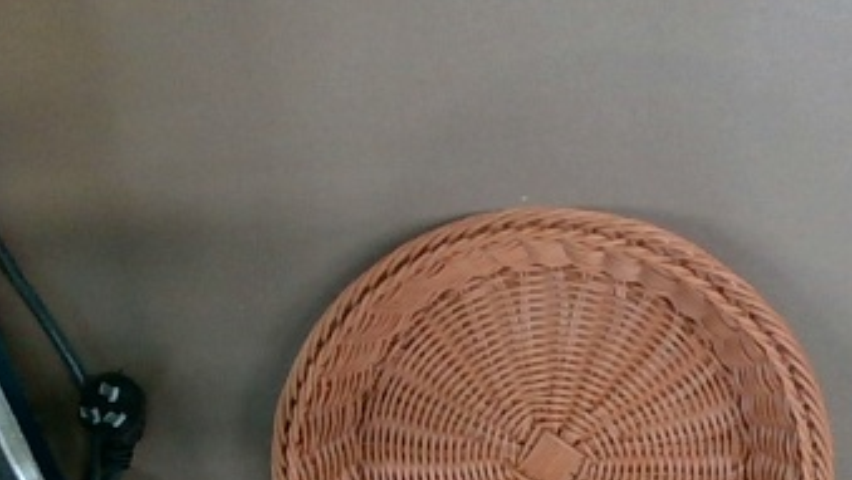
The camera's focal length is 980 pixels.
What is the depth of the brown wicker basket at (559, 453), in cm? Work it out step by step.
Actual size ~ 28.9 cm
Edge pixels: (275, 466), (830, 466)
Size in pixels = 830 - 275 = 555 px
Depth = focal length * actual size / size in pixels = 980 * 28.9 / 555 = 51.0 cm
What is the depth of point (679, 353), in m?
0.536
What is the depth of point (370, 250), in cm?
54.0
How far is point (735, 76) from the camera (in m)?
0.505
